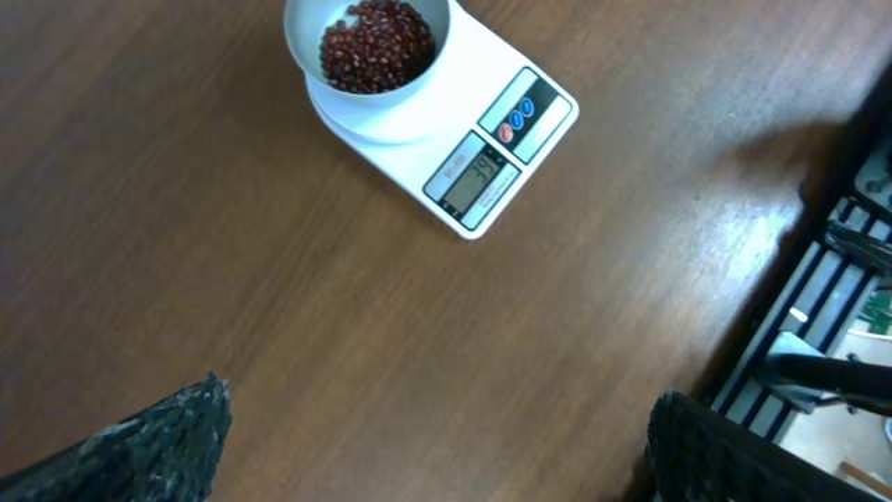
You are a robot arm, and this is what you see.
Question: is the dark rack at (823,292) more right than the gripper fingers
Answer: yes

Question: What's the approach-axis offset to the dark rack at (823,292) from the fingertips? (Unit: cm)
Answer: 24.5 centimeters

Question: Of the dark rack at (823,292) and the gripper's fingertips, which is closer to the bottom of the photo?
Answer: the gripper's fingertips

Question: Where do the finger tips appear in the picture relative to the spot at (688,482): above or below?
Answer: above

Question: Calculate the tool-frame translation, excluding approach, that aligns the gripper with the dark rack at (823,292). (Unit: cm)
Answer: 30.9 centimeters to the right, then 11.9 centimeters down

